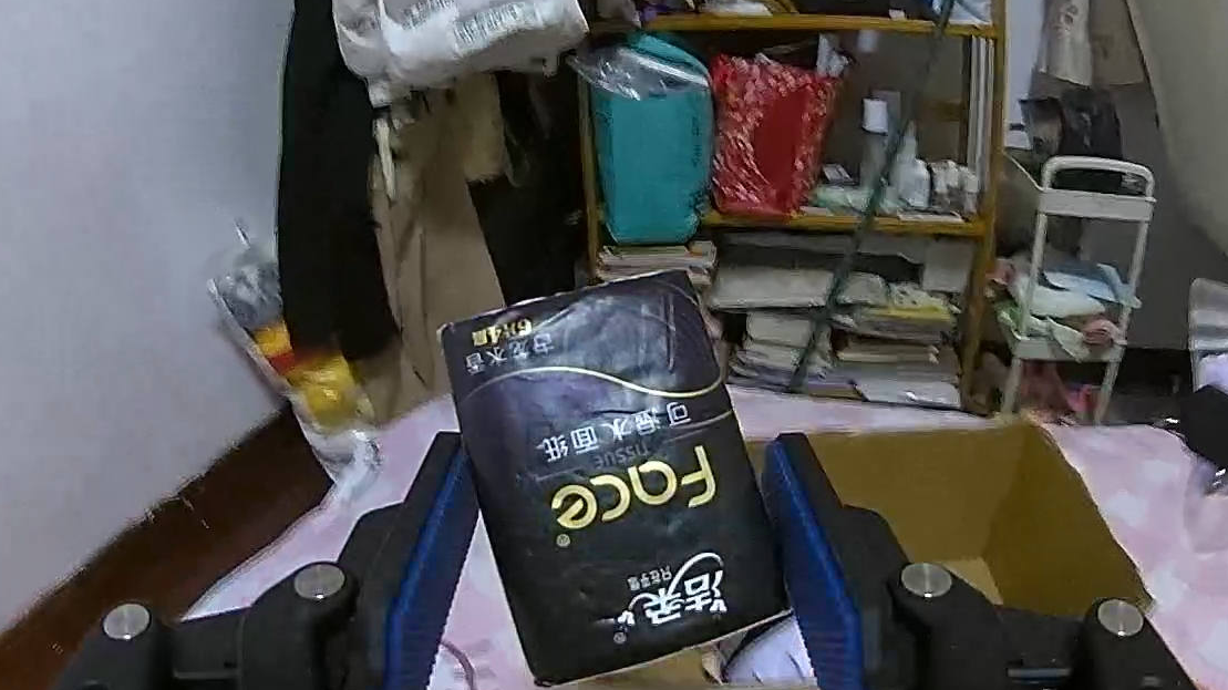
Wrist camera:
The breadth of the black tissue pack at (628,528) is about 4.4 cm.
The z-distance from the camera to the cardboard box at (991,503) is 34.3 cm.
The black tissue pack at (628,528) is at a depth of 10.2 cm.
